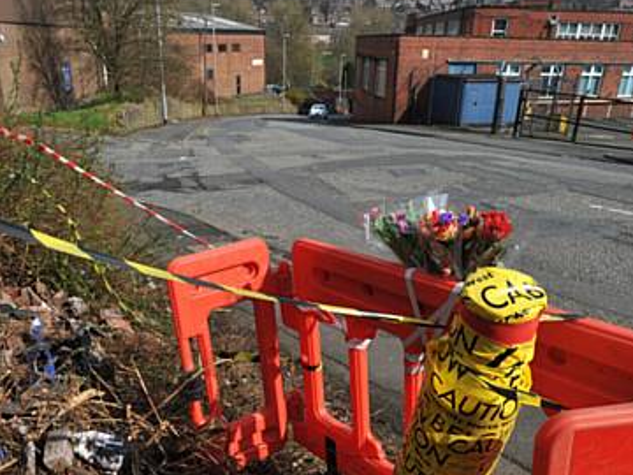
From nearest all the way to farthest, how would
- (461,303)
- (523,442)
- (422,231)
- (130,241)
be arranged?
(461,303)
(422,231)
(523,442)
(130,241)

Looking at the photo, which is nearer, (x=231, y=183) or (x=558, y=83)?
(x=231, y=183)

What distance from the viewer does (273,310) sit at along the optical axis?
2.94 metres

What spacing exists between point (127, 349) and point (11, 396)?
3.19 feet

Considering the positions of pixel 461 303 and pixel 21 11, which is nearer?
pixel 461 303

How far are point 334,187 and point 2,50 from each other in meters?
24.0

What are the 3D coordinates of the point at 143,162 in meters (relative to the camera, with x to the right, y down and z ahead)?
(-4.29, -1.82, 14.15)

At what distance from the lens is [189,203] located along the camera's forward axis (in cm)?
955

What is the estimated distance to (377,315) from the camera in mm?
2101

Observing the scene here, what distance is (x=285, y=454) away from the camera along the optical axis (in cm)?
328

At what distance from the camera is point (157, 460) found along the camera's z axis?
2.88 m

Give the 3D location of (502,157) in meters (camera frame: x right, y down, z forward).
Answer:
(4.94, -2.09, 15.39)

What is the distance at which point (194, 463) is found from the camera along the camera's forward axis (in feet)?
9.33

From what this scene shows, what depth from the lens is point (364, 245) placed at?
7324 millimetres

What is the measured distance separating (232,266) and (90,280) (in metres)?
2.28

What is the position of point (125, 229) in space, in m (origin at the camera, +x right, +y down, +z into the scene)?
(-2.02, -0.07, 5.99)

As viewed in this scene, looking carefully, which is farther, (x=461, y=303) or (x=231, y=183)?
(x=231, y=183)

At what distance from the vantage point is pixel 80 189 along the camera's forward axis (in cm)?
555

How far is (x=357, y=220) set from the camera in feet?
27.8

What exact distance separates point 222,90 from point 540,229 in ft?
166

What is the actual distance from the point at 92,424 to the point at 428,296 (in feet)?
6.42

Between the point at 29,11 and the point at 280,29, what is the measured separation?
1730 inches

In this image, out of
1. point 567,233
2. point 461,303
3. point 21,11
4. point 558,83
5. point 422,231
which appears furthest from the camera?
point 558,83
